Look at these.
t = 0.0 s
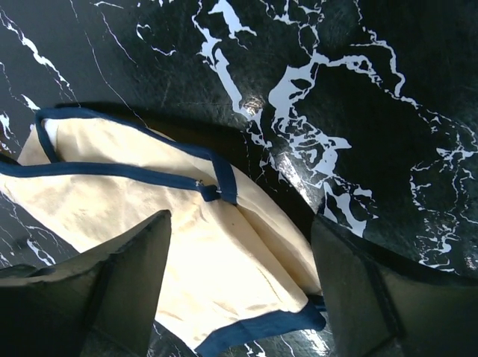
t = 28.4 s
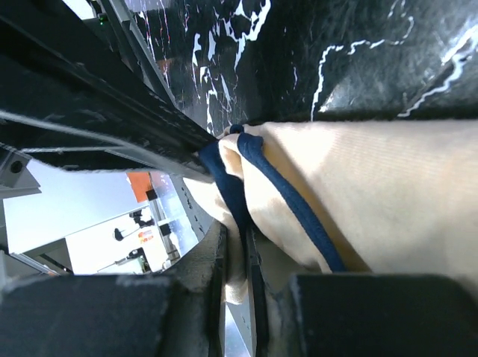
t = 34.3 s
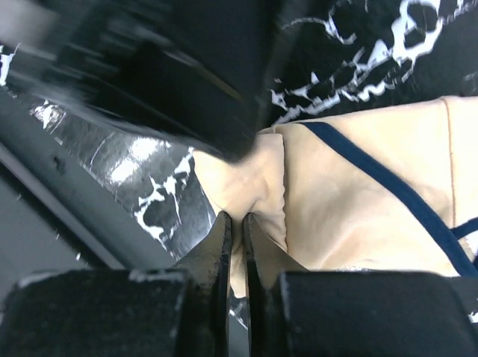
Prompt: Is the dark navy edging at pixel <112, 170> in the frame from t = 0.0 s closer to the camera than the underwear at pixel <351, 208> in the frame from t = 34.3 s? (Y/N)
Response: N.

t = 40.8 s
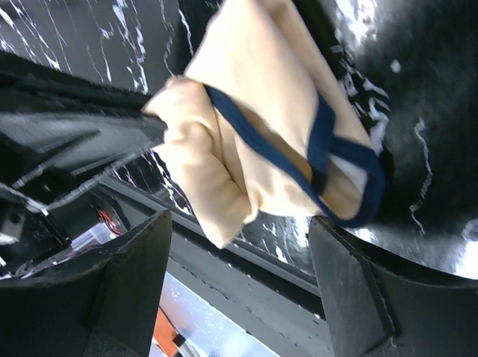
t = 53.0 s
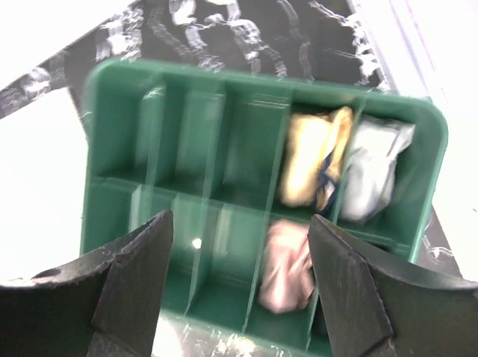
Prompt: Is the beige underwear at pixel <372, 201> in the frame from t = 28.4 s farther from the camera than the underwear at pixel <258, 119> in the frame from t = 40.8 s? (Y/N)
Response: N.

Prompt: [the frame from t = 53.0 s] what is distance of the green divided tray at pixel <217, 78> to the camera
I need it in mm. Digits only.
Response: 247

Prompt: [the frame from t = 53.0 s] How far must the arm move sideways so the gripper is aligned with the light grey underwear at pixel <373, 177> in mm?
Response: right 124

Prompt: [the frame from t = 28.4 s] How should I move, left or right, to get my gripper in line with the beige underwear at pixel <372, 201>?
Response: right

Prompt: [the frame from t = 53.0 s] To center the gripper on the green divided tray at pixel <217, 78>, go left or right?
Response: left

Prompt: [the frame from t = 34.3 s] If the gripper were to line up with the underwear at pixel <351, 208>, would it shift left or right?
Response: right

